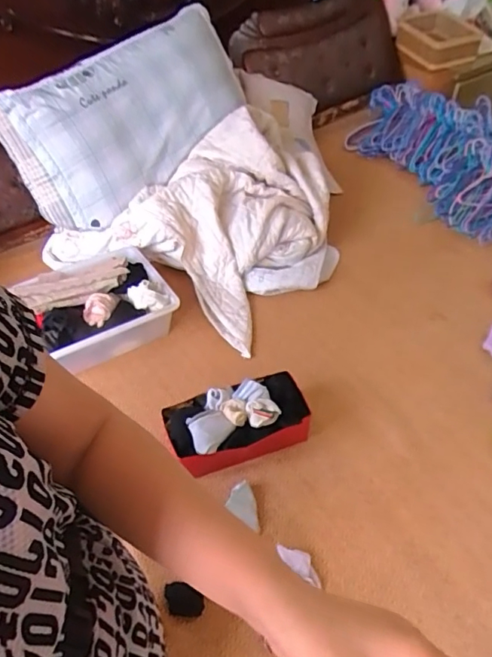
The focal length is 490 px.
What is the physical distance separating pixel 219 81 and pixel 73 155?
0.483 meters

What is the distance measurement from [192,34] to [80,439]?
138.6 cm

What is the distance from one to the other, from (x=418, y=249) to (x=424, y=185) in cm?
27.2

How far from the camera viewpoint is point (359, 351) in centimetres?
120.2

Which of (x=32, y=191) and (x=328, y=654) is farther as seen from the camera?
(x=32, y=191)

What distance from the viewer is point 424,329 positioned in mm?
1221

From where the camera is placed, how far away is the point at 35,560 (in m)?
0.249

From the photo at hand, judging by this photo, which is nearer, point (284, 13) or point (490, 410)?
point (490, 410)

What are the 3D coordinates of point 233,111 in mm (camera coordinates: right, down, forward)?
(-38, -588, 1377)

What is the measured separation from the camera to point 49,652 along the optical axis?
0.813ft

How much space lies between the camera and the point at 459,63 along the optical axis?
181.1 centimetres

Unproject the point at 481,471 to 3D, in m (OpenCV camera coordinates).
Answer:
(0.458, 0.280, 0.961)

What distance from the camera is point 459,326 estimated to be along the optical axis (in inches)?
47.78

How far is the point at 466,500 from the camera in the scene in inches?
36.18

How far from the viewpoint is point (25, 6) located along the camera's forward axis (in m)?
1.338

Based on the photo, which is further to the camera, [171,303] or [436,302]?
[436,302]

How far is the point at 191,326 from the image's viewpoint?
1.224 metres

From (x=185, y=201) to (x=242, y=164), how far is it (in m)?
0.195

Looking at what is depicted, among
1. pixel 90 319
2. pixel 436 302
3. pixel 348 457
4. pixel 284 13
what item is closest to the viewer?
pixel 348 457

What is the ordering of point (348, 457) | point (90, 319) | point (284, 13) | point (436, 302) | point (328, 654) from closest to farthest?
point (328, 654), point (348, 457), point (90, 319), point (436, 302), point (284, 13)

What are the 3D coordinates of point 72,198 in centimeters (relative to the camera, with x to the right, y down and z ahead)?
(-46.3, -34.3, 130.7)

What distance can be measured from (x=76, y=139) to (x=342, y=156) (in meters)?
0.881

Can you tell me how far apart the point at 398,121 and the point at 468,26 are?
0.475 m
